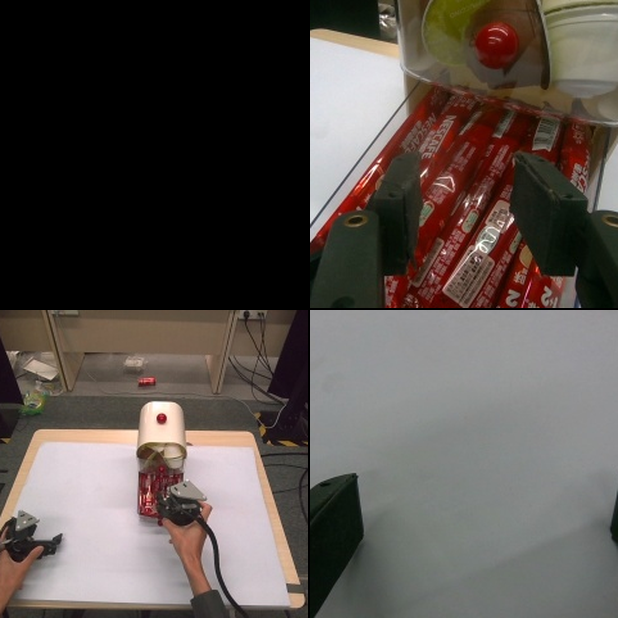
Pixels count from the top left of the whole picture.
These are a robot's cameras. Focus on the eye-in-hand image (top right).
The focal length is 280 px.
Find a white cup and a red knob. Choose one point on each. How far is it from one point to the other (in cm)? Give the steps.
White cup: pixel (598, 48), depth ≈ 11.8 cm
Red knob: pixel (497, 44), depth ≈ 10.7 cm
Offset across the image ≈ 4.5 cm
Depth offset = 11.8 - 10.7 = 1.1 cm
Total distance = sqrt(offset across the image^2 + depth offset^2) = sqrt(4.5^2 + 1.1^2) = 4.6 cm
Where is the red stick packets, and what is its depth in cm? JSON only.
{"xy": [472, 193], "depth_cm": 15.4}
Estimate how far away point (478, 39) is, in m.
0.110
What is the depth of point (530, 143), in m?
0.176
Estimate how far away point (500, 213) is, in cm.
14.3
